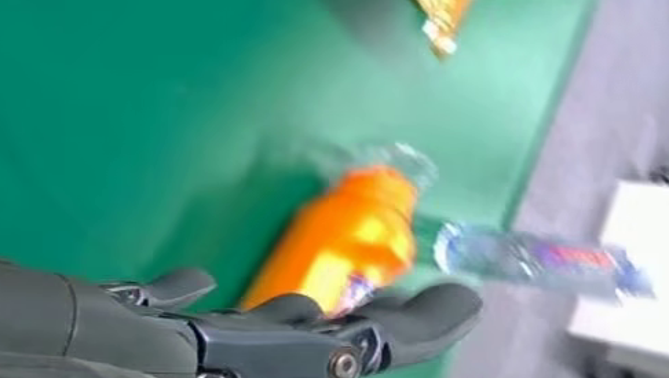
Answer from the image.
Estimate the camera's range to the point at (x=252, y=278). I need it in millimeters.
It's 331 mm away.
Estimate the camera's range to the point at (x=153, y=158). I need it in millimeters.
It's 272 mm away.
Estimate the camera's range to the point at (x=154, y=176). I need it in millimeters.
It's 274 mm away.
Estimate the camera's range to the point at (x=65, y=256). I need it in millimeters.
It's 246 mm away.
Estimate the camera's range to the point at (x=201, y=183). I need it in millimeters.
It's 295 mm away.
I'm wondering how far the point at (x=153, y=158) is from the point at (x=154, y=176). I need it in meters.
Roughly 0.009 m in a straight line.
